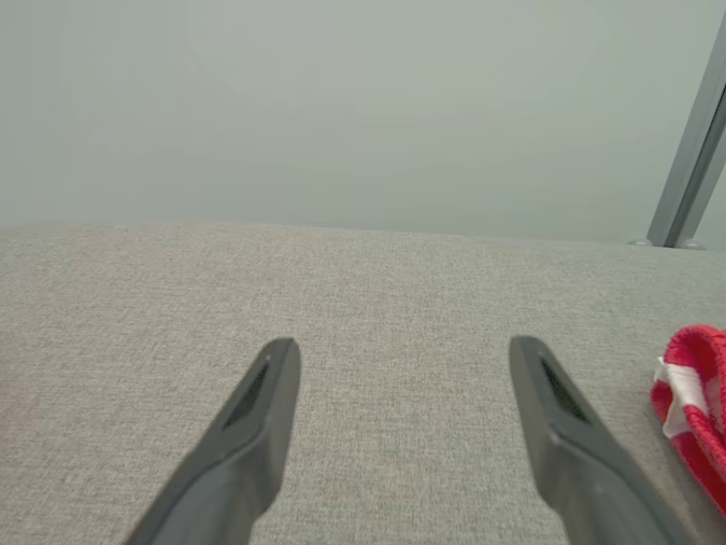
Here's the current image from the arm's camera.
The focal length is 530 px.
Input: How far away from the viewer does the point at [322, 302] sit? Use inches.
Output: 11.5 inches
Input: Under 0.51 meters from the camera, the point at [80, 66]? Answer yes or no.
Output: No
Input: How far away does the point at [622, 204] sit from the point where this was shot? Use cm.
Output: 64.8 centimeters
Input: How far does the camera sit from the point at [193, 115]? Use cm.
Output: 64.9 centimeters
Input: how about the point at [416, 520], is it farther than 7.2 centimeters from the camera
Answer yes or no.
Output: Yes
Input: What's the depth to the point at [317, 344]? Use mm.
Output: 257 millimeters
